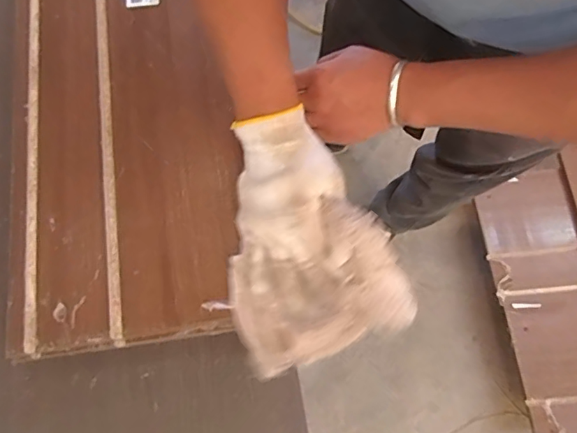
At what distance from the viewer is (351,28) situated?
658 mm

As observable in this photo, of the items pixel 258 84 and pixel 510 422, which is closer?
pixel 258 84

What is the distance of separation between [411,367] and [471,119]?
87.2cm

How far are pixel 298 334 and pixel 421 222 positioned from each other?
28.21 inches

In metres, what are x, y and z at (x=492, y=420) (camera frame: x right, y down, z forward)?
(0.440, 0.439, 1.128)

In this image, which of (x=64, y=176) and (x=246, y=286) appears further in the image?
(x=64, y=176)

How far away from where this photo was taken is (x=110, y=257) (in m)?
0.503

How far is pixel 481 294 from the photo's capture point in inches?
47.32

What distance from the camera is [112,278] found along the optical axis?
1.635 ft

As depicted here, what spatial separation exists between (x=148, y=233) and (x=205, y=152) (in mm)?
104

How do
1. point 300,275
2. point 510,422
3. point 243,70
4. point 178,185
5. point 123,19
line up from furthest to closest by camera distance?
1. point 510,422
2. point 123,19
3. point 178,185
4. point 300,275
5. point 243,70

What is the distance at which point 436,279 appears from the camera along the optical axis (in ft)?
4.045

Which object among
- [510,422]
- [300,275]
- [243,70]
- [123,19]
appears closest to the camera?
[243,70]

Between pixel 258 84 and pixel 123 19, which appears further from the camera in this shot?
pixel 123 19

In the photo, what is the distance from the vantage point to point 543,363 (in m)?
1.035

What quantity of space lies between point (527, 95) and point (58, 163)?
45.3cm

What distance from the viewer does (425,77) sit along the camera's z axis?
17.20 inches

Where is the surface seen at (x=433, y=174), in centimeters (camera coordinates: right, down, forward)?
(24.2, -7.3, 84.0)

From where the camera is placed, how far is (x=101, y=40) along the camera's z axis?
572 mm

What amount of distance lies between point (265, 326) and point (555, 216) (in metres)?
0.903

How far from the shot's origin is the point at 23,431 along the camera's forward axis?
21.08 inches

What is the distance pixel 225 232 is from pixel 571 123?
314 mm

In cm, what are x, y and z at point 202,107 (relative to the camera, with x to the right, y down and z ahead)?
(-9.8, -12.4, 54.5)
